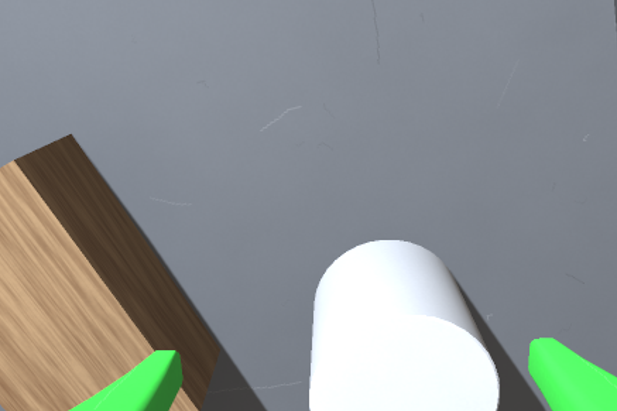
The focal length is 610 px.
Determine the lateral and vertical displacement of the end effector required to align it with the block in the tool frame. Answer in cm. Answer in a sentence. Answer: Move 7 cm left and 0 cm up.
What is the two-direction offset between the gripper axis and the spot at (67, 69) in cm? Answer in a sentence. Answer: Jog 8 cm left and 5 cm up.
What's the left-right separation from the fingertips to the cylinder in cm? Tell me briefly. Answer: For the cylinder: 1 cm right.
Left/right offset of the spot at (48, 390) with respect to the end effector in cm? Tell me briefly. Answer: For the spot at (48, 390): 8 cm left.
